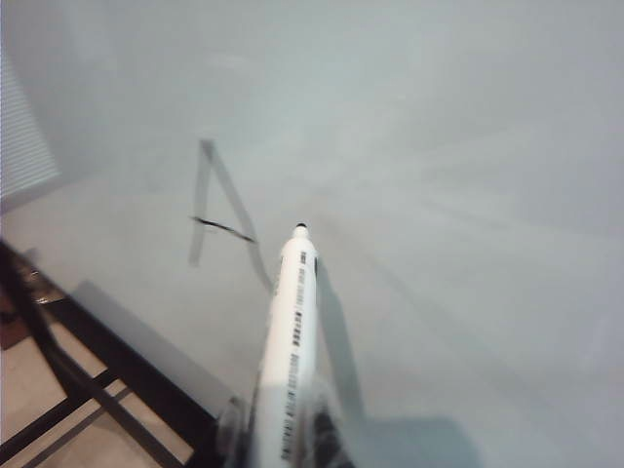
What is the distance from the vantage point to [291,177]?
0.215 meters

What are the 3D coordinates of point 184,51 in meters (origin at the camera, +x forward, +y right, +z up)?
(0.225, -0.067, 0.092)

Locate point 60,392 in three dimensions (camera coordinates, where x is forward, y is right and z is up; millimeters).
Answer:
(1295, -747, -465)

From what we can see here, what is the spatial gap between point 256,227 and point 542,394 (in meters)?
0.161

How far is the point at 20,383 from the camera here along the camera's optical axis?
1.326 meters

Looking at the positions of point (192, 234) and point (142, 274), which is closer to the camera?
point (192, 234)

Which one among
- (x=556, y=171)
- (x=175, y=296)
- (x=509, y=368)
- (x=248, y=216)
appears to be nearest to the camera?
(x=556, y=171)

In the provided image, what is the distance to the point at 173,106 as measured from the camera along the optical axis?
9.95 inches

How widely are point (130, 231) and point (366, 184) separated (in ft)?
0.893

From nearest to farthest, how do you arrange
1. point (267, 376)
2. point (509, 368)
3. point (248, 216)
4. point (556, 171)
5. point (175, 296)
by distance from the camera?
point (267, 376), point (556, 171), point (509, 368), point (248, 216), point (175, 296)

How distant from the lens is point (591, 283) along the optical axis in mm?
144

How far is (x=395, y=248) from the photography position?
0.192m

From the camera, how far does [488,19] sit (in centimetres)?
12.9

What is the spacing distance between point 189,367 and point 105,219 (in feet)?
0.562

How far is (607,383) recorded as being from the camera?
0.157m

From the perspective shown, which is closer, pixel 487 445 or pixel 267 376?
pixel 267 376

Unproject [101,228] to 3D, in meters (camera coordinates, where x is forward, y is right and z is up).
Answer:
(0.429, -0.207, 0.004)

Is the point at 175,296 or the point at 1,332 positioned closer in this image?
the point at 175,296

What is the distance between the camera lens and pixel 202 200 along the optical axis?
0.922 feet

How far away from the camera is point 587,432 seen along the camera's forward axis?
172 millimetres

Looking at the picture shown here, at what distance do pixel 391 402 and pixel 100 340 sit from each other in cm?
48.9

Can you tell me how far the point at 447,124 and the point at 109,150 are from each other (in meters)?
0.272

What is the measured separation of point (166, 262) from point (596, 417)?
30.9 centimetres
